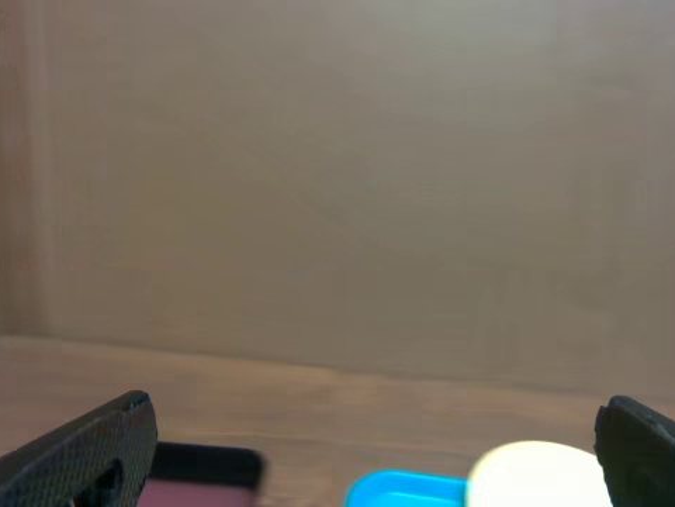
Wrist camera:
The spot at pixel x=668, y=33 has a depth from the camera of 52.7 cm.
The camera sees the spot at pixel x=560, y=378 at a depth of 64.3 cm.
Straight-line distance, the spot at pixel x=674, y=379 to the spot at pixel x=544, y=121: 42.5 cm.
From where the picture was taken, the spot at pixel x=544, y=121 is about 56.8 cm away.
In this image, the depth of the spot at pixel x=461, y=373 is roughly 66.0 cm.
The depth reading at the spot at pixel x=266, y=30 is 58.9 cm.
